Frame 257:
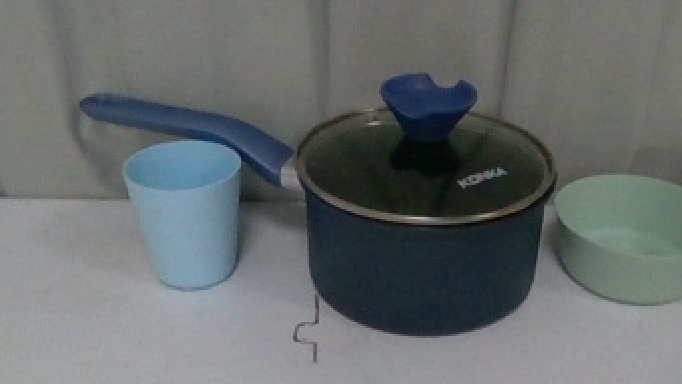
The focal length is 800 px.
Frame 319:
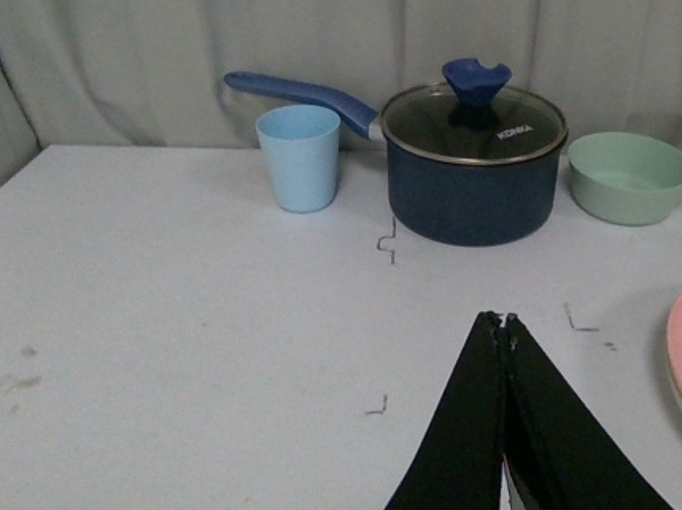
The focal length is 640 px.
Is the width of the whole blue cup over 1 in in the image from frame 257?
Yes
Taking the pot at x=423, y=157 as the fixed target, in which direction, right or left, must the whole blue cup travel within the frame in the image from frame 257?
Right
